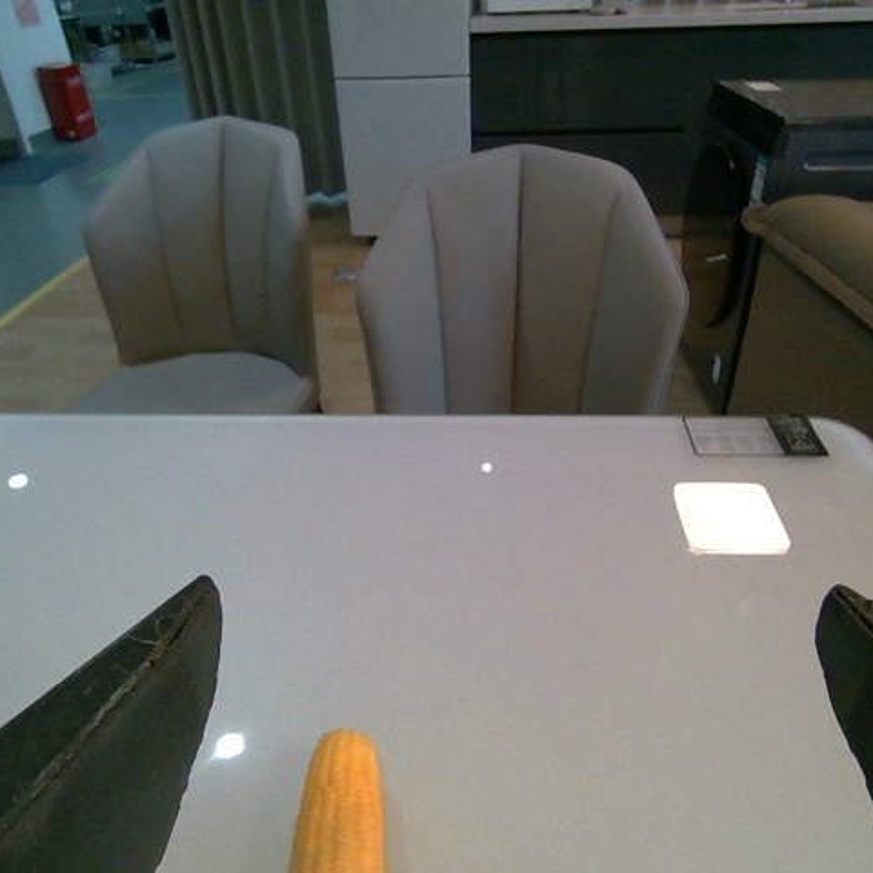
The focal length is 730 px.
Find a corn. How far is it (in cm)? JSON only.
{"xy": [341, 808], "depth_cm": 36.8}
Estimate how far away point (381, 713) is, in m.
0.477
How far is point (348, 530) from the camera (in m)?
0.655
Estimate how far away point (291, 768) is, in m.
0.438
